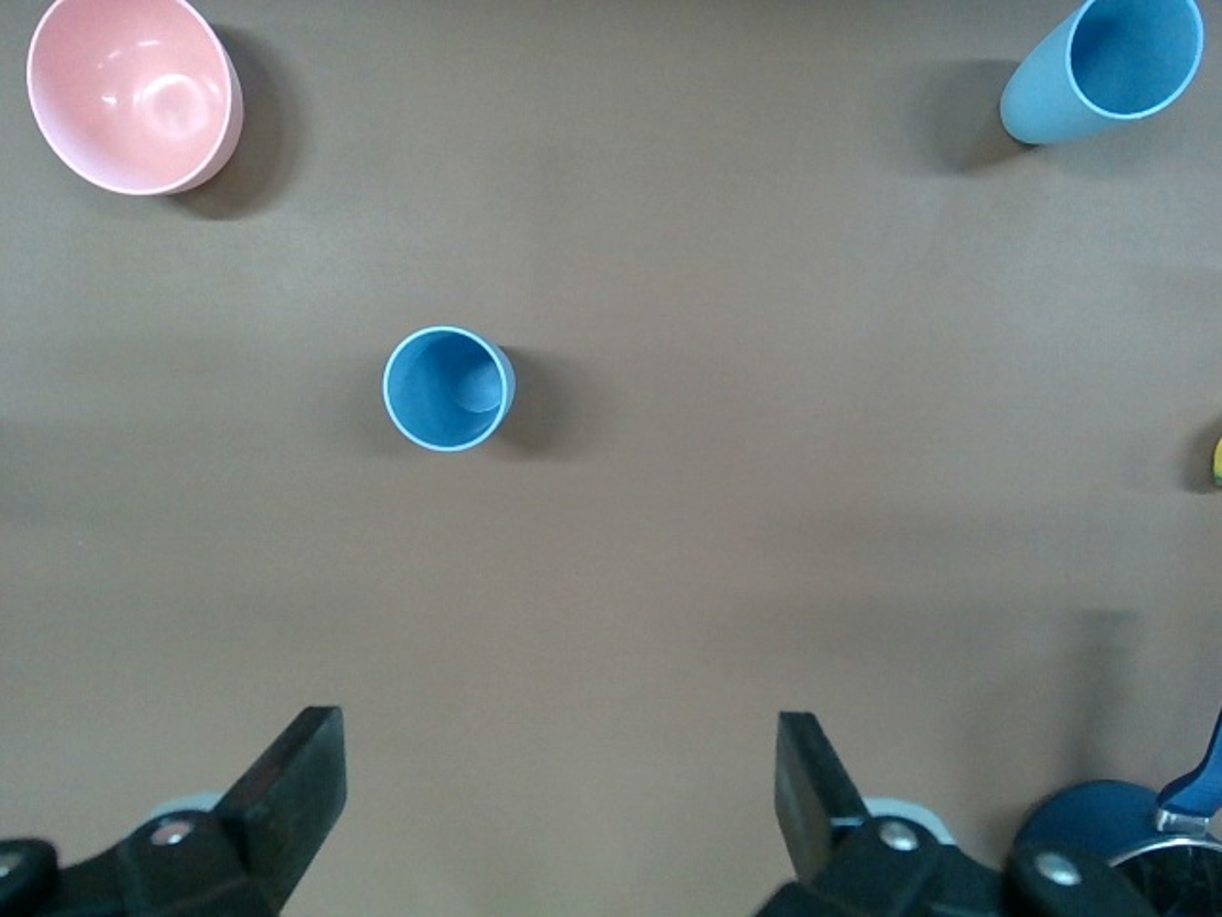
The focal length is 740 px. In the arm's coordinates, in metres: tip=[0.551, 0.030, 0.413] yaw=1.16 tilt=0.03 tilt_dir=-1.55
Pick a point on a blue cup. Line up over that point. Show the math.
Blue cup: pixel (447, 383)
Spot straight below the gripper: (610, 469)
Gap right in the picture ≈ -0.123 m
Gap up in the picture ≈ 0.069 m
Picture right, in the arm's axes = (cos(yaw), sin(yaw)) = (cos(1.16), sin(1.16)) = (0.399, 0.917)
Picture up, in the arm's axes = (-sin(yaw), cos(yaw)) = (-0.917, 0.399)
Move = gap right × picture right + gap up × picture up = -0.123 × (0.399, 0.917) + 0.069 × (-0.917, 0.399) = (-0.112, -0.085) m
New position = tip + move = (0.551, 0.030) + (-0.112, -0.085) = (0.439, -0.055) m
Length of the move = √((-0.112)² + (-0.085)²) = 0.141 m
Lined up before the move (within 0.02 m)? 0.141 ≥ 0.02, so no
